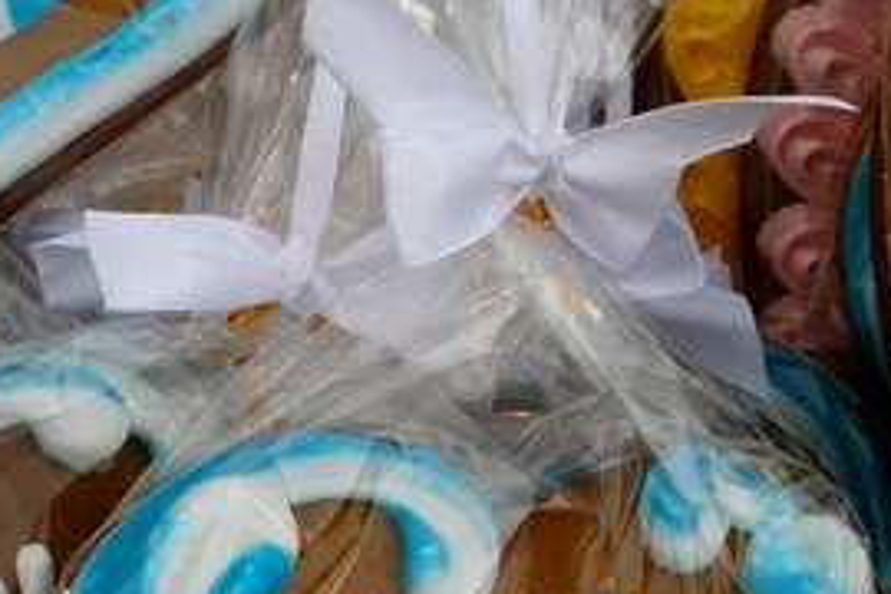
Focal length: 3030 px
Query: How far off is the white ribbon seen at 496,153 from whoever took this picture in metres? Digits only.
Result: 0.472
